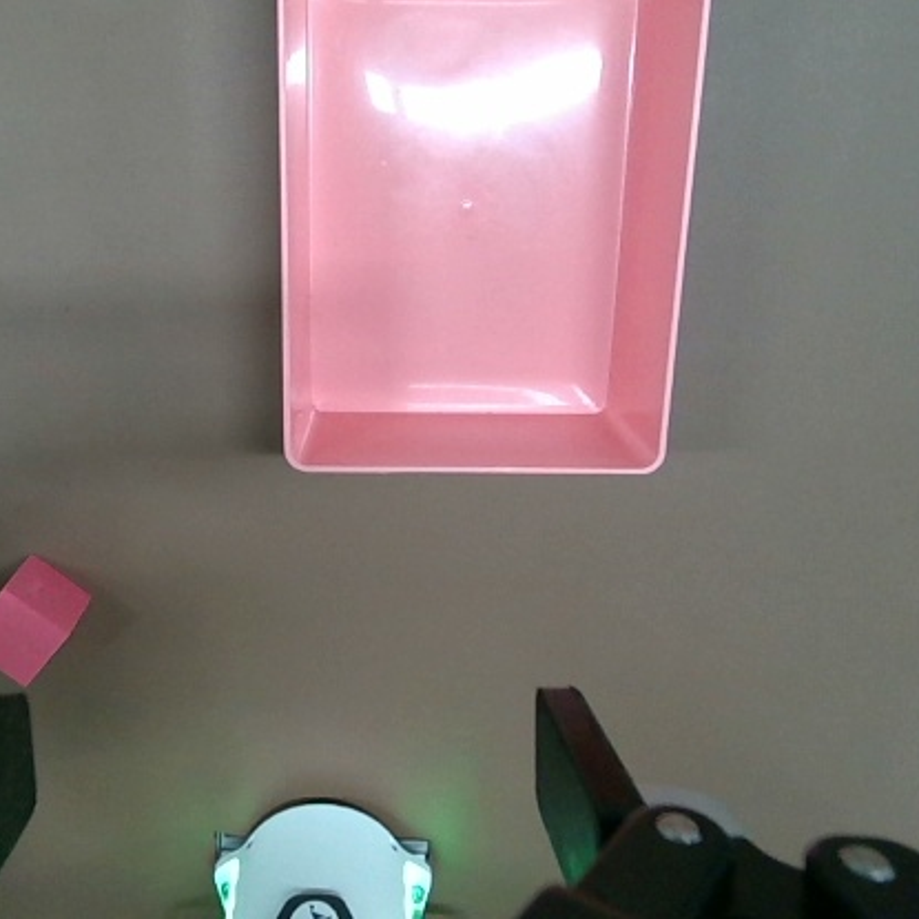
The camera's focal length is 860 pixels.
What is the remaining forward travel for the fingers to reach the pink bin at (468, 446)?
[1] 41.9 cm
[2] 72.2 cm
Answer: 1
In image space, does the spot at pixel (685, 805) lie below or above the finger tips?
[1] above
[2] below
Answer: 2
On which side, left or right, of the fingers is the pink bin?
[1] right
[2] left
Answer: 1
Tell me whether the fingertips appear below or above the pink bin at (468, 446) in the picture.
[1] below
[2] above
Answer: 1
